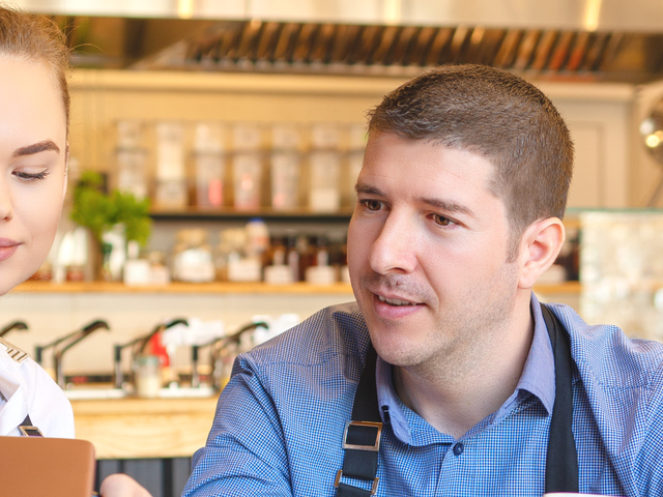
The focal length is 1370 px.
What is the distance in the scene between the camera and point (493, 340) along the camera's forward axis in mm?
1640

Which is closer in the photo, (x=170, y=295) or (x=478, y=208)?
(x=478, y=208)

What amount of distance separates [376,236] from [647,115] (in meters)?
6.20

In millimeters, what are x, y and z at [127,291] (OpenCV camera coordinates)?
(-899, 189, 5991)

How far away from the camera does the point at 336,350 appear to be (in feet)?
5.76

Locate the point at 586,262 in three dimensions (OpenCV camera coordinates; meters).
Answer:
(0.65, 0.03, 3.57)

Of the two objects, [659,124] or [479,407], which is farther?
[659,124]

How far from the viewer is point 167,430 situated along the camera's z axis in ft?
10.1

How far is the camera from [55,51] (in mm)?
1426

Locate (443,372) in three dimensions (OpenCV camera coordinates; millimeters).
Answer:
(130, 144, 1625)

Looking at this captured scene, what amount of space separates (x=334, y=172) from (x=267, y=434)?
5.04 metres

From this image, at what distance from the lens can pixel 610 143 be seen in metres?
7.81

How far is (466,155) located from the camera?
61.9 inches

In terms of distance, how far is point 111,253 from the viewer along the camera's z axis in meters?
6.08

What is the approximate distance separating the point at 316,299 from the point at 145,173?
1.07 m

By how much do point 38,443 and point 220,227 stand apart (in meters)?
5.82

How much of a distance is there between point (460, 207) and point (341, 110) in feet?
18.2

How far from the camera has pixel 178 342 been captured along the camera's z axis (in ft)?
12.2

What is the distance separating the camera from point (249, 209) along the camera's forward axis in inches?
257

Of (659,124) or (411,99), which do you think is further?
(659,124)

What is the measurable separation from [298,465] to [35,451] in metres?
0.81
